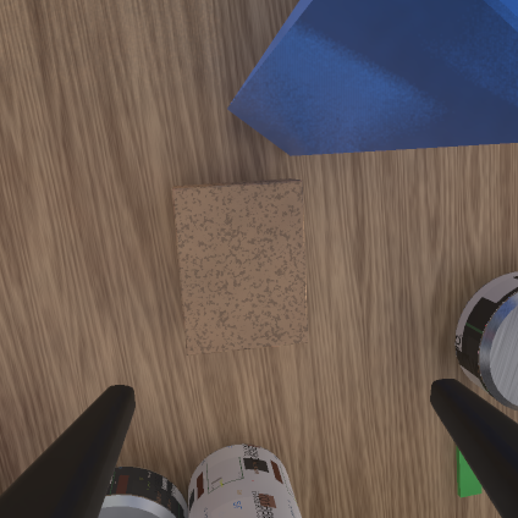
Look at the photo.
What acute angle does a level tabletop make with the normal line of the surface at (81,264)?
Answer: 90°.
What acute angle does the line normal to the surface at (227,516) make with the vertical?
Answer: 90°.
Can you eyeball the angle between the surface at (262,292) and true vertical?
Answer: 90°.
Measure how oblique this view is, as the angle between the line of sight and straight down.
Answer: 14°.
